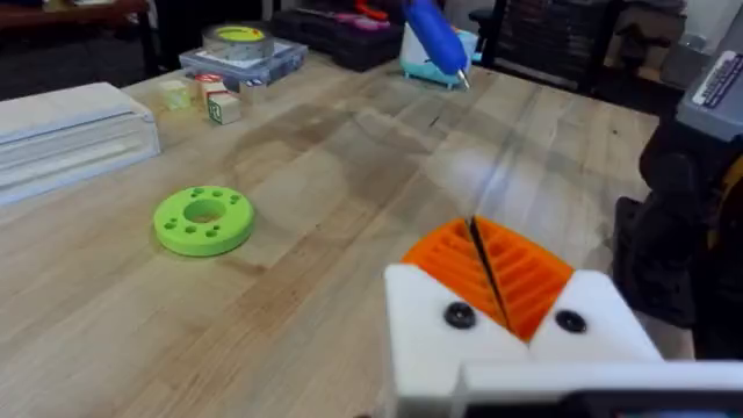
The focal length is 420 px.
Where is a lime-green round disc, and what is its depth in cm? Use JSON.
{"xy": [202, 221], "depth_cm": 41.6}
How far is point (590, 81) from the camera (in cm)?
159.1
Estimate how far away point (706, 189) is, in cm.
36.2
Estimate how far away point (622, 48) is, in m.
1.729
